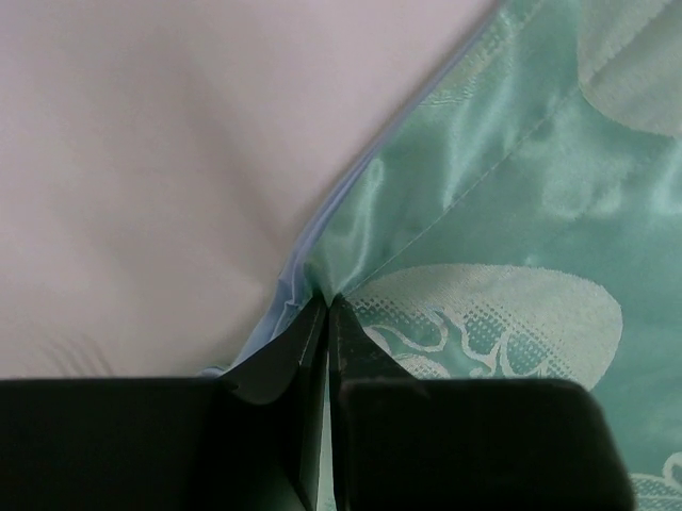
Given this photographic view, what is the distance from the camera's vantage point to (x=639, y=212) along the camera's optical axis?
12.3 centimetres

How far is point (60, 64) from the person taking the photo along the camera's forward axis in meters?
0.13

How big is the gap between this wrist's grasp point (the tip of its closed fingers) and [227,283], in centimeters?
3.7

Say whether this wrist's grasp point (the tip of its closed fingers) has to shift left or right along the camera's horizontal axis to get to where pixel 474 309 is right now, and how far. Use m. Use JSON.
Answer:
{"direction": "right", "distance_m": 0.050}

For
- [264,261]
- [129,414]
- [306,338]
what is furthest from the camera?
[264,261]

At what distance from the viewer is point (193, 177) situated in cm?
13.7

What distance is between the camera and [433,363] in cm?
14.9

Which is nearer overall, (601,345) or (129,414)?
(129,414)

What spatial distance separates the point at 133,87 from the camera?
5.08 inches

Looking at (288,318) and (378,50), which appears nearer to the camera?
(378,50)

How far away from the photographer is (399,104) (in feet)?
0.40

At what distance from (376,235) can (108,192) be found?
94mm

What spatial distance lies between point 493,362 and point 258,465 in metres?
0.11

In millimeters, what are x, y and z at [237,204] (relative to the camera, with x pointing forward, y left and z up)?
(139, 36, 19)

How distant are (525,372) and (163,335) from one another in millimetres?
136

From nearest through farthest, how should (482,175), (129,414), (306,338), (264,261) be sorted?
1. (129,414)
2. (306,338)
3. (482,175)
4. (264,261)

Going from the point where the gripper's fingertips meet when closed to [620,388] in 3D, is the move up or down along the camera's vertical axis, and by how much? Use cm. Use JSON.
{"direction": "down", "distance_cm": 2.9}

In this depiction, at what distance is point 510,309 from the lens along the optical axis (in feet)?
0.45

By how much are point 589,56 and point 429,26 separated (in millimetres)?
43

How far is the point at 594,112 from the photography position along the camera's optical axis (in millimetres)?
116

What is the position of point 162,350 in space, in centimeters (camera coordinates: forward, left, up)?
(16.5, 7.2, -3.6)

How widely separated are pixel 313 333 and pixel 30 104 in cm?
12.0

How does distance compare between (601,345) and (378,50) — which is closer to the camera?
(378,50)

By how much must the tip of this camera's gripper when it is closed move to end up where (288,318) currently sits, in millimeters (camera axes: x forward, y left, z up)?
(1, 14, -5)

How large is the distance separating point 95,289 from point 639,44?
19.2 cm

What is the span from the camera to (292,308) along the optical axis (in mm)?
148

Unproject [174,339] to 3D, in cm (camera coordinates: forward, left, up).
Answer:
(16.2, 6.6, -3.0)
